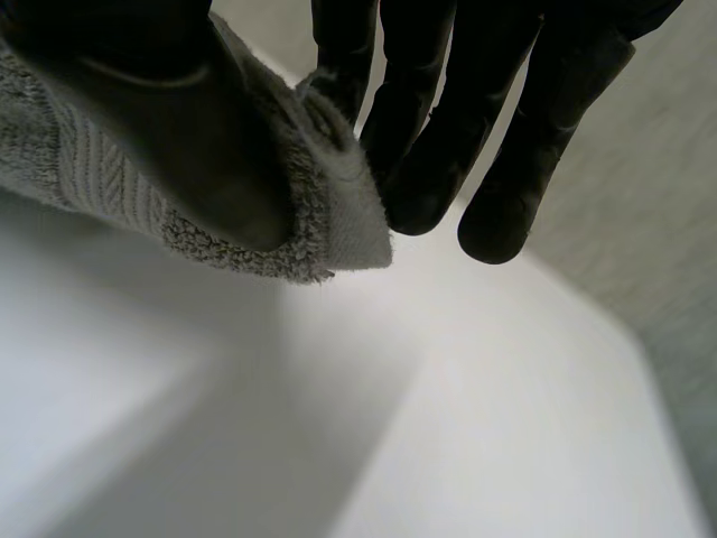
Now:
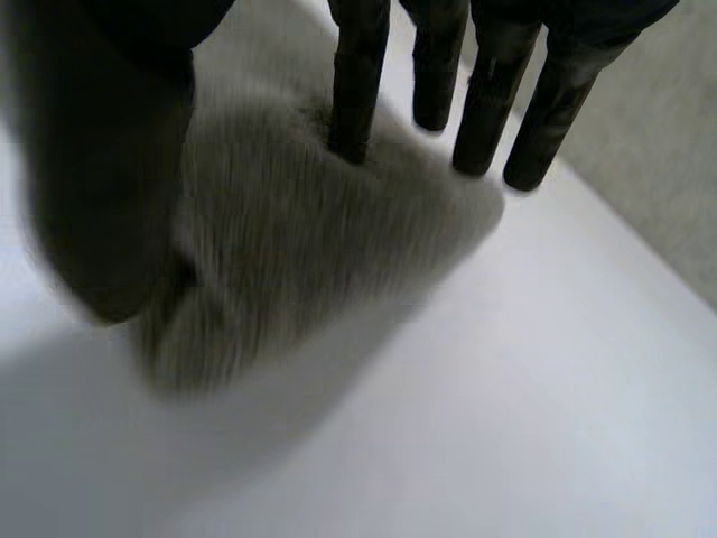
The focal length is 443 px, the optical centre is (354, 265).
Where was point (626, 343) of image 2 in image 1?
[481, 309]
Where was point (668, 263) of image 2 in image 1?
[531, 253]
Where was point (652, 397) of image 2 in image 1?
[502, 345]
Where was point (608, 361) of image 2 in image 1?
[463, 322]
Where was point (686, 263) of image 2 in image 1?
[544, 250]
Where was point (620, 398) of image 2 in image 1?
[472, 347]
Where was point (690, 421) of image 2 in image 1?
[535, 361]
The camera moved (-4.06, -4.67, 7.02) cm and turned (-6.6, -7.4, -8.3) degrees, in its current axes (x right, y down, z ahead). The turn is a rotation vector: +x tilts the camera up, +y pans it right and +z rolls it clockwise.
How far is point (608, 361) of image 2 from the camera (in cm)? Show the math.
Same point in image 1: (463, 322)
Lens distortion: small
Corrected for the turn = (463, 322) rotated by (6.6, 7.4, 8.3) degrees = (518, 292)
Shift in x = 518 - 608 = -90 px
Pixels from centre = 518 - 354 = 164 px
Depth = (focal length * move right - pixels from centre * move ahead) / shift = (443 * (-4.06) - 164 * 7.02) / (-90) = (-1798.58 - 1151.28) / (-90) = -2949.86 / (-90) = 32.8 cm
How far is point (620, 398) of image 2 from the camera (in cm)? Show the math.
Same point in image 1: (472, 347)
Lens distortion: small
Corrected for the turn = (472, 347) rotated by (6.6, 7.4, 8.3) degrees = (523, 318)
Shift in x = 523 - 620 = -97 px
Pixels from centre = 523 - 354 = 169 px
Depth = (focal length * move right - pixels from centre * move ahead) / shift = (443 * (-4.06) - 169 * 7.02) / (-97) = (-1798.58 - 1186.38) / (-97) = -2984.96 / (-97) = 30.8 cm
